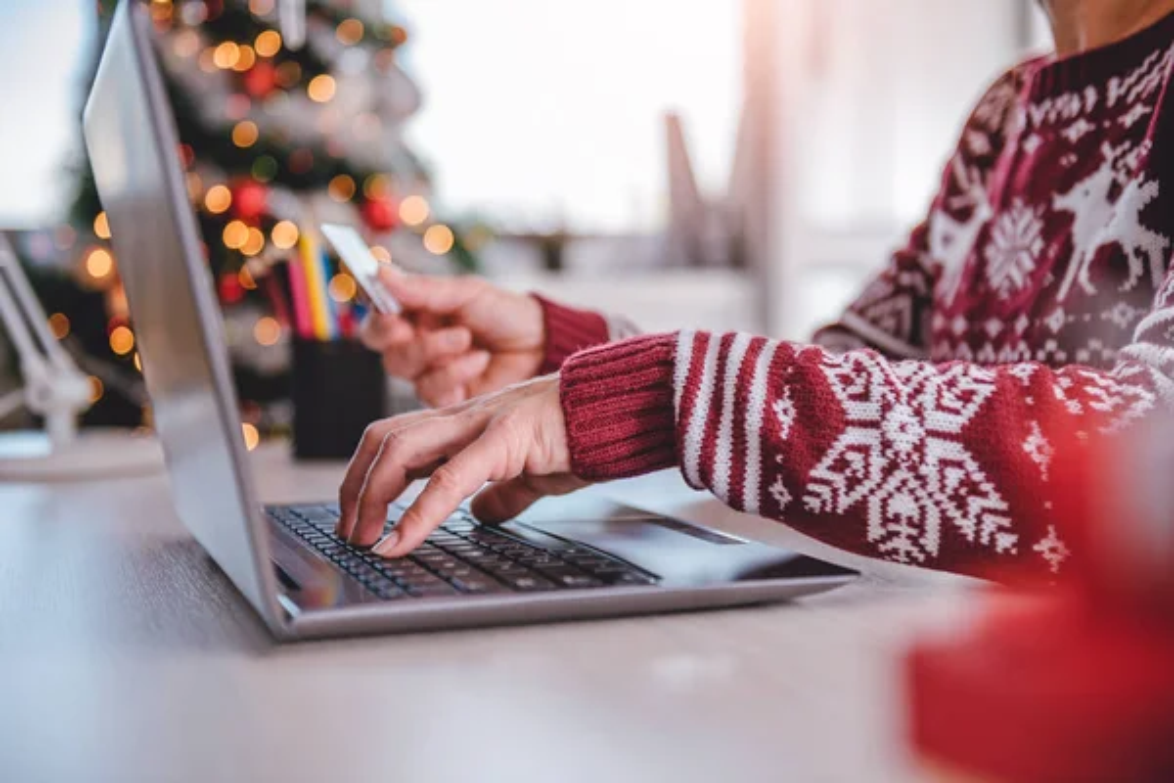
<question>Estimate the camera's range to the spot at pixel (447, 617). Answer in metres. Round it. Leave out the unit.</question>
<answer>0.93</answer>
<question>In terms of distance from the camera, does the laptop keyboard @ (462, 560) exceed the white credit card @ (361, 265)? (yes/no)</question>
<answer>no</answer>
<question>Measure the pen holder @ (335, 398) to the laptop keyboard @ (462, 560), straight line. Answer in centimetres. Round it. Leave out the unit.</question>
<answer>57</answer>
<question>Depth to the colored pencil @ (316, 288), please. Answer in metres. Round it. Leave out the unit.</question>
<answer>1.58</answer>
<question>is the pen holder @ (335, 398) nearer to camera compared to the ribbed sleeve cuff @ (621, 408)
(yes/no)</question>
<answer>no</answer>
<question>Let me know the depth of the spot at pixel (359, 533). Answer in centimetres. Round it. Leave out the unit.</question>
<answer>105</answer>
